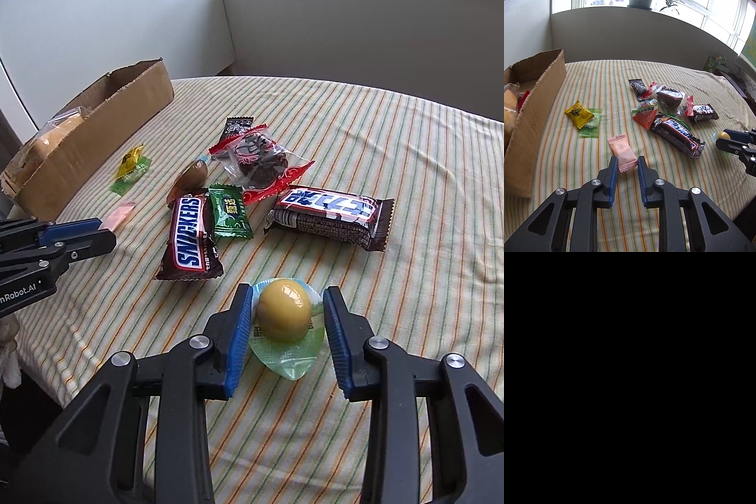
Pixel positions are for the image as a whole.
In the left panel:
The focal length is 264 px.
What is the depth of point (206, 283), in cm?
15.1
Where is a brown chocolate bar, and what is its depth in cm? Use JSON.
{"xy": [191, 239], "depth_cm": 15.1}
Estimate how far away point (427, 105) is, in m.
0.242
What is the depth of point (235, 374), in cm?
7.6
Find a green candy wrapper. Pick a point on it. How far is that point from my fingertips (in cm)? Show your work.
Where the fingertips would meet: at (287, 298), depth ≈ 12.9 cm
Green candy wrapper: at (229, 212), depth ≈ 17.1 cm
Forward = object depth − fingertip depth = 17.1 − 12.9 = 4.2 cm
Right of the fingertips ≈ -3.8 cm
Down from the fingertips ≈ -4.5 cm
Distance = √(forward² + right² + down²) = √(4.2² + (-3.8)² + (-4.5)²) = 7.2 cm
